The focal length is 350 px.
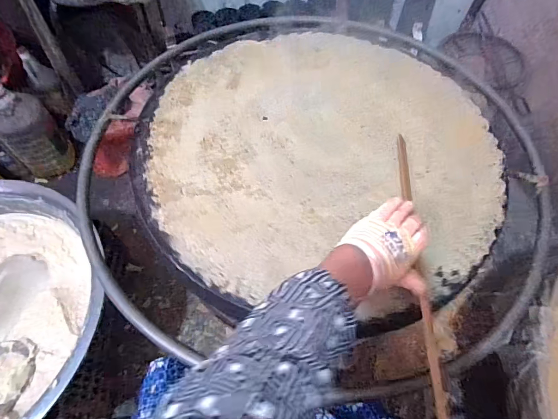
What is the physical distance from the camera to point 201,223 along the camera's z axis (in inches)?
20.35

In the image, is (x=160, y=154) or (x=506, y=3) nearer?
(x=160, y=154)

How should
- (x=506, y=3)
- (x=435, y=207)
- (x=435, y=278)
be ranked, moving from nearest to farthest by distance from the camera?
(x=435, y=278), (x=435, y=207), (x=506, y=3)

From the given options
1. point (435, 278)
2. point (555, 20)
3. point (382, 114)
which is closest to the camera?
point (435, 278)

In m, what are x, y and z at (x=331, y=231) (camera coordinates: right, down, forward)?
(0.079, 0.033, 0.520)

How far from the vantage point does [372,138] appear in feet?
2.023

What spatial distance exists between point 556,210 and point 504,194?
2.456 feet

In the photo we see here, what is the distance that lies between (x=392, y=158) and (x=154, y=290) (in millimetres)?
776

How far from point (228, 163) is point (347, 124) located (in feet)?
0.753

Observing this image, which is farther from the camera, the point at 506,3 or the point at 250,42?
the point at 506,3

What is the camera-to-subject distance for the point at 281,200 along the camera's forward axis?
0.546m

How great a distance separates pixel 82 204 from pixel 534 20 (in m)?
1.336

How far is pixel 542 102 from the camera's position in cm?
109.7

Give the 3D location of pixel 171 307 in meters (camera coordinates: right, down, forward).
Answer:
(-0.305, 0.279, 0.993)

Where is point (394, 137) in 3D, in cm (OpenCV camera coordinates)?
(20.4, -12.7, 61.5)

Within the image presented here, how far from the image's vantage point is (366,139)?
0.616 meters

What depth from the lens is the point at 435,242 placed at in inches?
20.13

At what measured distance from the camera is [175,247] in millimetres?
496

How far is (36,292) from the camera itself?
694mm

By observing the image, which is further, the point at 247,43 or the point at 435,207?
the point at 247,43

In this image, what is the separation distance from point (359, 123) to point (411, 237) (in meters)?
0.269

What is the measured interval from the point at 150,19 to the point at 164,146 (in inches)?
29.84

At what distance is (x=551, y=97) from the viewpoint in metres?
1.070
